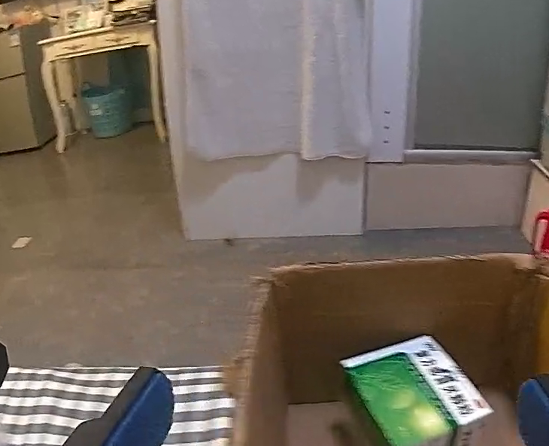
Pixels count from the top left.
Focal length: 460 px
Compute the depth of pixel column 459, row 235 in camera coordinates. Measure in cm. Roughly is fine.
153 cm

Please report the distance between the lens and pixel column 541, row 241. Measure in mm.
1079 mm

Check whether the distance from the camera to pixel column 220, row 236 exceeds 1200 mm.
yes

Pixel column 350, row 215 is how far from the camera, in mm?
1530 mm

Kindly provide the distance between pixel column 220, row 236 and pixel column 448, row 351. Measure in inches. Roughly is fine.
50 in

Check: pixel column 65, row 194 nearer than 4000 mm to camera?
yes

